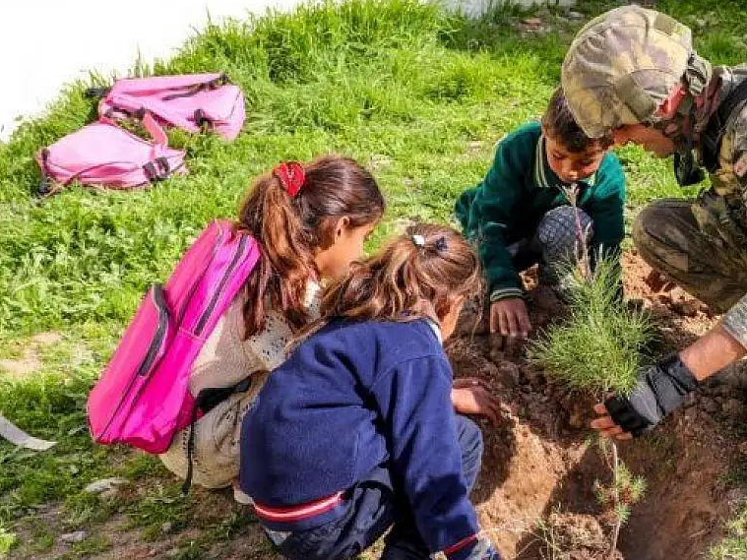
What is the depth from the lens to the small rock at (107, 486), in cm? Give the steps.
Edge pixels: (84, 488), (126, 482)
Actual size parallel to the image plane ≈ 16.2 cm
Apparent size = √((126 - 84)² + (488 - 482)²) = 42 px
Focal length ≈ 1050 px
Distance from the camera = focal length · actual size / apparent size = 1050 · 16.2 / 42 = 405.0 cm
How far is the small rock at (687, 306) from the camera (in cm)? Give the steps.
Edge pixels: (668, 303), (707, 311)
Actual size parallel to the image plane ≈ 17.0 cm
Apparent size = √((707 - 668)² + (311 - 303)²) = 40 px
Distance from the camera = focal length · actual size / apparent size = 1050 · 17.0 / 40 = 446.2 cm
